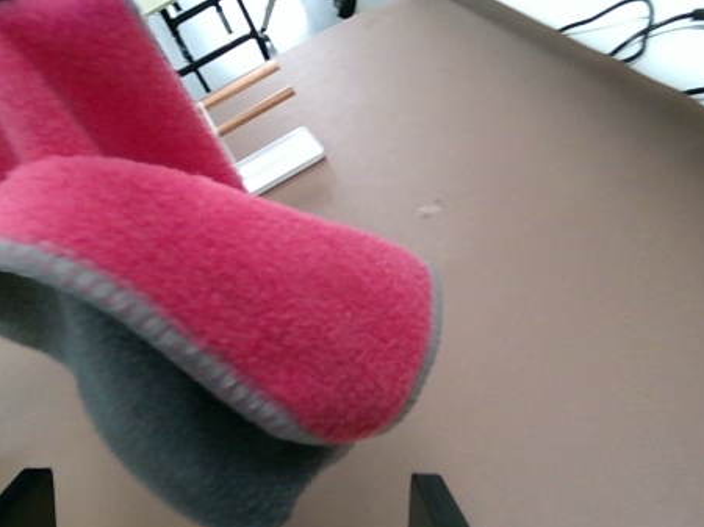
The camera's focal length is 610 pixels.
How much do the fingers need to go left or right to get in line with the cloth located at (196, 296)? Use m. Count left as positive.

+0.006

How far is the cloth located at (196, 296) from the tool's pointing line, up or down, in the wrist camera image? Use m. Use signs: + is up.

+0.058

